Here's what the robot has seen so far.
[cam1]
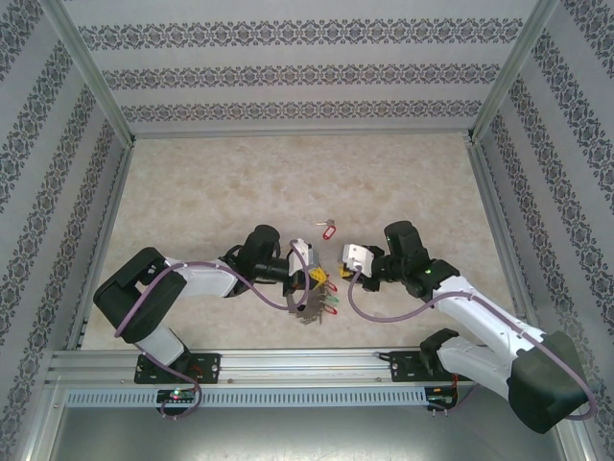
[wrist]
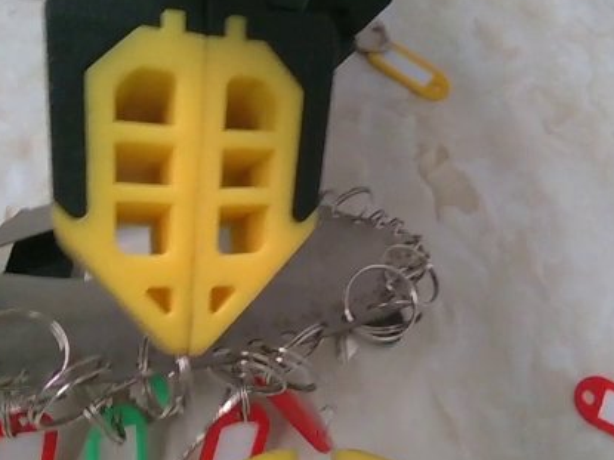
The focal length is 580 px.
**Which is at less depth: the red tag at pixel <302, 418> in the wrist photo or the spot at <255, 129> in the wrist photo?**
Going with the spot at <255, 129> in the wrist photo.

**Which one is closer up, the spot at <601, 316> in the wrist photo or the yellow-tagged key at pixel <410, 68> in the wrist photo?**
The spot at <601, 316> in the wrist photo is nearer the lens.

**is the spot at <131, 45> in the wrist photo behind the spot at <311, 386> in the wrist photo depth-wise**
No.

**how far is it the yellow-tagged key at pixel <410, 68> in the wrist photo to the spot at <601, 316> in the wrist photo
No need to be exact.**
About 6 inches apart.

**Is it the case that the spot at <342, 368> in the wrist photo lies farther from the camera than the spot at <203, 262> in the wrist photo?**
Yes.

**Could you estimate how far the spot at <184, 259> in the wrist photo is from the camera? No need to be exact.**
4 inches or so.

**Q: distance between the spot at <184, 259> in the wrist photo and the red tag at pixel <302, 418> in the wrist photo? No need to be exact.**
That's roughly 5 inches.

